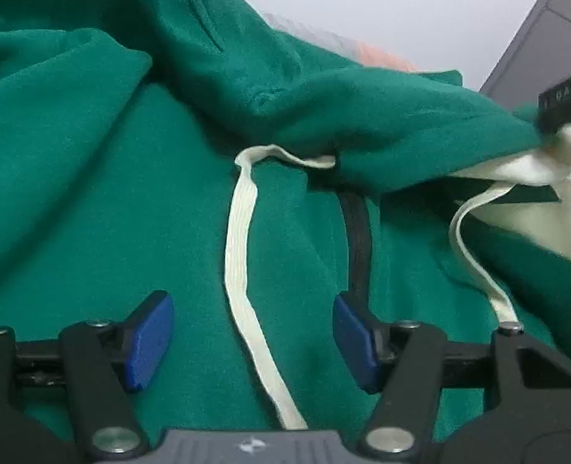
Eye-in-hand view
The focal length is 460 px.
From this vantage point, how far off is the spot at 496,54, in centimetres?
About 169.6 centimetres

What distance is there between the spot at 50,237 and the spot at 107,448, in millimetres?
About 139 millimetres

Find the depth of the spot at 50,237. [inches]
About 6.9 inches

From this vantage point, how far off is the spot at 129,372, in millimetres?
About 98 millimetres

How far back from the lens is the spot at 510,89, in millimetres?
About 1657 millimetres

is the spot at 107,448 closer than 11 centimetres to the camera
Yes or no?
Yes

